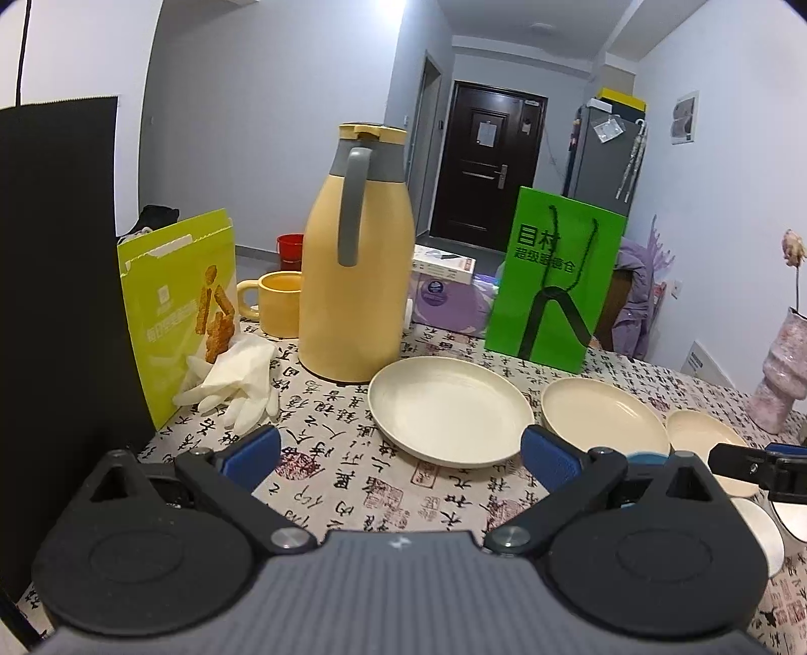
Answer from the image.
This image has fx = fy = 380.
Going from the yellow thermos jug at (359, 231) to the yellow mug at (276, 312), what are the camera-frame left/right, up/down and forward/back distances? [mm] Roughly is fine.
left 140 mm, down 77 mm, forward 144 mm

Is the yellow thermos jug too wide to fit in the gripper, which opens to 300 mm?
no

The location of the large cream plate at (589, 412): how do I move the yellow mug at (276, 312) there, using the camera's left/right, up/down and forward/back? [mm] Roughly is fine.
right 452 mm, down 144 mm, back 50 mm

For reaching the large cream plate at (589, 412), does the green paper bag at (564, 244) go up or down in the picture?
down

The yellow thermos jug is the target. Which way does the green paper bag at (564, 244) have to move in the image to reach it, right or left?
left

